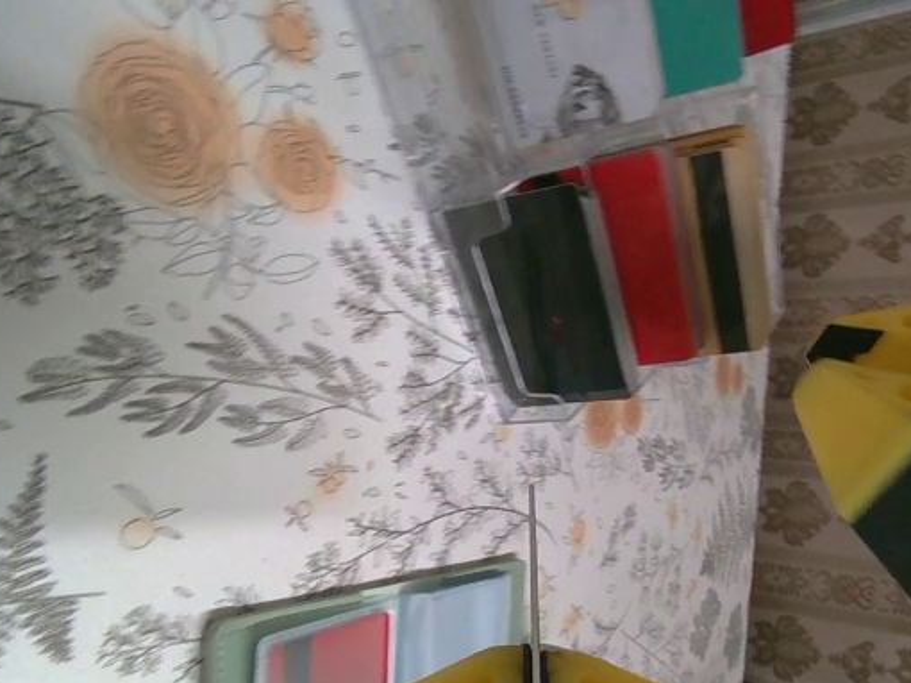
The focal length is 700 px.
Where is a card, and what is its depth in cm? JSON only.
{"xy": [574, 61], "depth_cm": 23.5}
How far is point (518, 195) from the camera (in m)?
0.25
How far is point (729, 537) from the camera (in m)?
0.61
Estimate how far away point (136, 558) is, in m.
0.18
